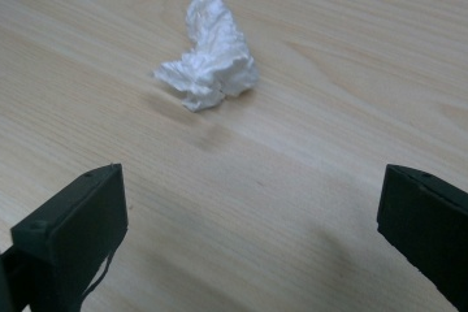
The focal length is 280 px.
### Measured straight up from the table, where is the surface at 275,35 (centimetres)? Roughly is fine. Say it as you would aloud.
Zero centimetres

